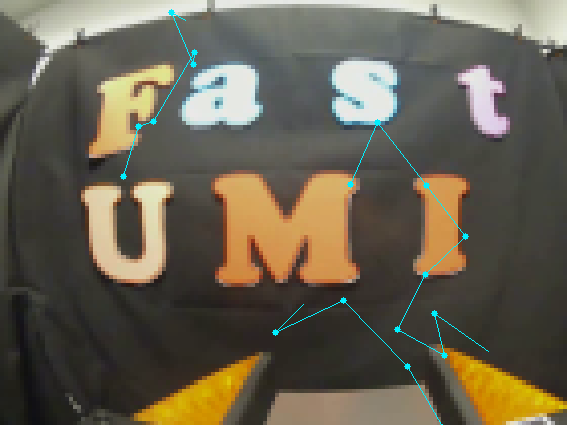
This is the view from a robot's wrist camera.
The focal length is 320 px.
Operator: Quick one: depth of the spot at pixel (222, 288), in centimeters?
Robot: approx. 84.3 centimetres
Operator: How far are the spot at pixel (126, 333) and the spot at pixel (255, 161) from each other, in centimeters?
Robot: approx. 74.1 centimetres
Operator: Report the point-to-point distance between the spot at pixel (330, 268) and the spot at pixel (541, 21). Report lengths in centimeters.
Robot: approx. 174.9 centimetres
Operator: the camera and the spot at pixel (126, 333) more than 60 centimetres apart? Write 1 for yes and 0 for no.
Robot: 1
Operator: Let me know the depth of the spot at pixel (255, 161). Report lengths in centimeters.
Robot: approx. 86.3 centimetres
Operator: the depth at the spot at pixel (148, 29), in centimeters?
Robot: approx. 93.7 centimetres
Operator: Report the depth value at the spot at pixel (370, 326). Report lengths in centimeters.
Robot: approx. 81.4 centimetres
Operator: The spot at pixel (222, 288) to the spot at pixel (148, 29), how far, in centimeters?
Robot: approx. 110.2 centimetres
